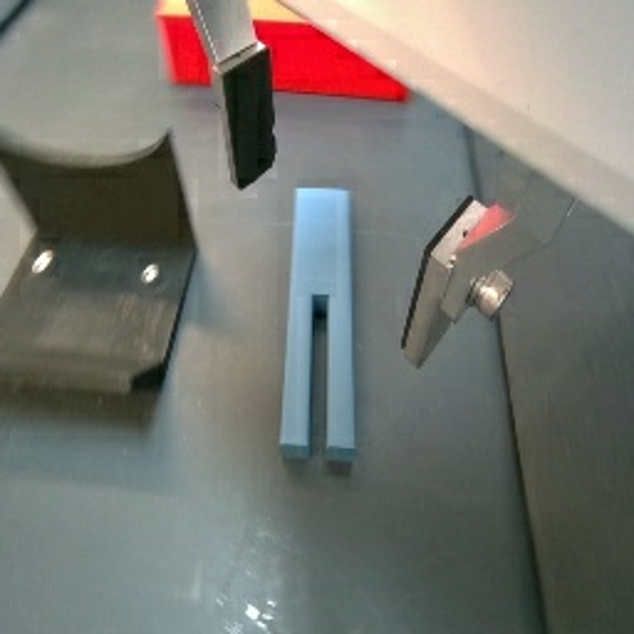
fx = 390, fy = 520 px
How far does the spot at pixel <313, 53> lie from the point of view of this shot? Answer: I'd estimate 13.6 in.
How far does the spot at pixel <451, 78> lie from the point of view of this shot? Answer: I'd estimate 2.8 in.
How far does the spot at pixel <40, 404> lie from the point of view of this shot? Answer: I'd estimate 8.9 in.
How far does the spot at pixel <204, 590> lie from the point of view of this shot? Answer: I'd estimate 7.3 in.
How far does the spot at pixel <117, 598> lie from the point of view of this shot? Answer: I'd estimate 7.2 in.
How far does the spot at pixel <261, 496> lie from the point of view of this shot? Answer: I'd estimate 8.0 in.
